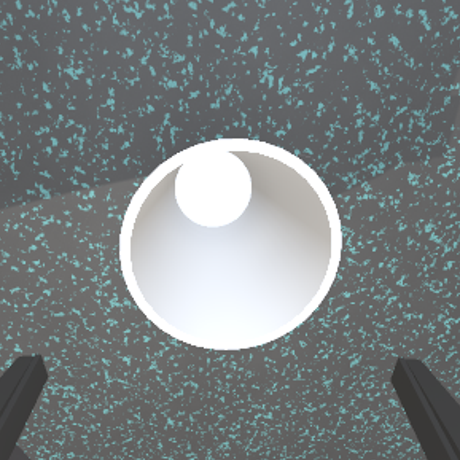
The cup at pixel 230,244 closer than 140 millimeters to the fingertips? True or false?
True
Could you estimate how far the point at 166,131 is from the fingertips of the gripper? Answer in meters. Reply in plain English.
Measured from the fingertips, the point at 166,131 is 0.145 meters away.
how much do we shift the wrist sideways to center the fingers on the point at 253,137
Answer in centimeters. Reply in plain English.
Measured left/right from the fingertips, the point at 253,137 sits 1.7 centimeters to the right.
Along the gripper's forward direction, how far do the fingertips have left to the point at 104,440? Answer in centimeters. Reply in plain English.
The approach depth from the fingertips to the point at 104,440 is about 10.3 centimeters.
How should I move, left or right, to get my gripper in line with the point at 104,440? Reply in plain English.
The lateral correction needed for the point at 104,440 is to the left.
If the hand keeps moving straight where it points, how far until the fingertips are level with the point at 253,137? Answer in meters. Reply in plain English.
The point at 253,137 lies ahead of the gripper tips, along the gripper axis, by 0.143 meters.
